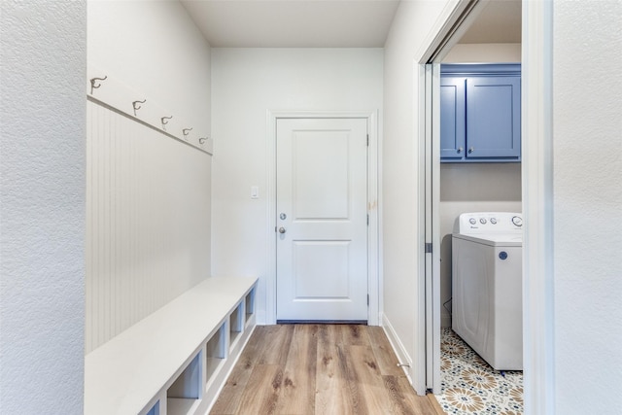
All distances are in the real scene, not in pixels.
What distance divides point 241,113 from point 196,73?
494 millimetres

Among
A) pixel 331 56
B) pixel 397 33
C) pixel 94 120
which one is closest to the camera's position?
pixel 94 120

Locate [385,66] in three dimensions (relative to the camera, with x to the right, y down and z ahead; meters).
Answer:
(0.68, -1.29, 2.61)

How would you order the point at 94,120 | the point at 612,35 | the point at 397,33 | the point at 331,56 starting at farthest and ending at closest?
the point at 331,56
the point at 397,33
the point at 94,120
the point at 612,35

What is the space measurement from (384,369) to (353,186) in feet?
4.96

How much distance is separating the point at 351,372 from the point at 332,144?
1875 millimetres

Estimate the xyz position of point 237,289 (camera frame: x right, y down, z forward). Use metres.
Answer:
(-0.60, 0.67, 2.32)

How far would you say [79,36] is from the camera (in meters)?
0.63

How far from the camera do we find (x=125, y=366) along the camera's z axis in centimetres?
120

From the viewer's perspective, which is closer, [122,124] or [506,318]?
[122,124]

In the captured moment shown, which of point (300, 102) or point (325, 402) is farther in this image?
point (300, 102)

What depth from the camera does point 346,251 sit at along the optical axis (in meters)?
2.69

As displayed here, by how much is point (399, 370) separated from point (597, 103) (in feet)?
6.02

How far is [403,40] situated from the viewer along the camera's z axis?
6.49 ft

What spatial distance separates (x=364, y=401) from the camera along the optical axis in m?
1.58

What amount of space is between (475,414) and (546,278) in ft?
4.06

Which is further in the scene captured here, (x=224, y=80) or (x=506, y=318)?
(x=224, y=80)

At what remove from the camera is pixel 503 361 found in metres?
1.82

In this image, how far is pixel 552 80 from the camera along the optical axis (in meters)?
0.68

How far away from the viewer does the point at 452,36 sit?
54.0 inches

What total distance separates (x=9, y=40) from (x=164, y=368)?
1200mm

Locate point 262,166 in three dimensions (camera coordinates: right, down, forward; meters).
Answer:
(-0.46, -0.39, 2.71)

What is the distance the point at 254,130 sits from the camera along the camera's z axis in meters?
2.72
